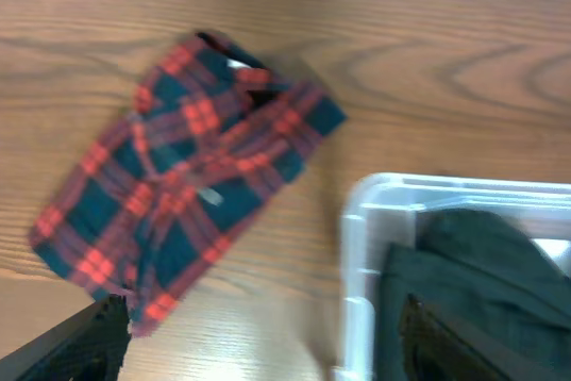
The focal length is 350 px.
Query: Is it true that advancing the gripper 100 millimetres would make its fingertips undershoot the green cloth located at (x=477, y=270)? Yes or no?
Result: Yes.
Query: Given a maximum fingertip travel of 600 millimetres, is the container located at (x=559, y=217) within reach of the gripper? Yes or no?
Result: Yes.
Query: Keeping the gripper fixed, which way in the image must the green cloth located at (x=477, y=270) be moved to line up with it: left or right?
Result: left
